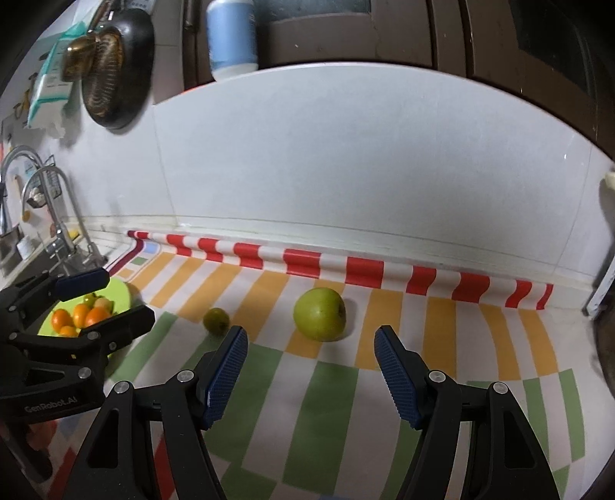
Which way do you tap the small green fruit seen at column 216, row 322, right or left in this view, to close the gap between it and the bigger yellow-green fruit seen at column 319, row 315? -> Right
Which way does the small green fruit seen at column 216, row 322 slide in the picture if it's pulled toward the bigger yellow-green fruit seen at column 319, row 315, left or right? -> Right
